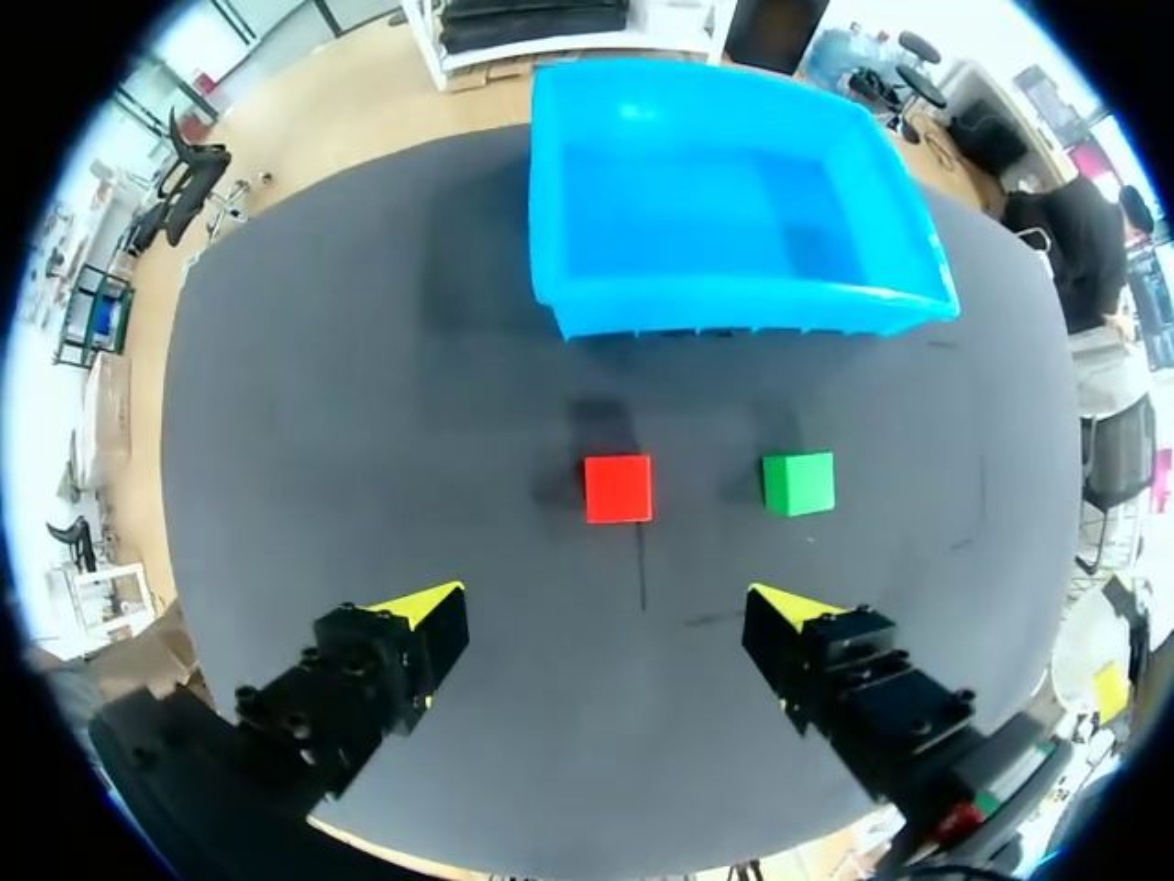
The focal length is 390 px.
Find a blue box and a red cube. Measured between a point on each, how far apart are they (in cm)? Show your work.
Blue box: pixel (734, 312), depth: about 17.0 cm
Red cube: pixel (617, 489), depth: about 17.1 cm
Offset in the image plane: about 10.0 cm
Depth offset = 17.1 - 17.0 = 0.1 cm
Straight-line distance = sqrt(offset in the image plane^2 + depth offset^2) = sqrt(10.0^2 + 0.1^2) = 10.0 cm
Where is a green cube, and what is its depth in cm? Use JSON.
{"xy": [798, 483], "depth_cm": 17.2}
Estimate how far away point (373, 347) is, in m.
0.199
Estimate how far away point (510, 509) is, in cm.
19.8
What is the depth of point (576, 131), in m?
0.186
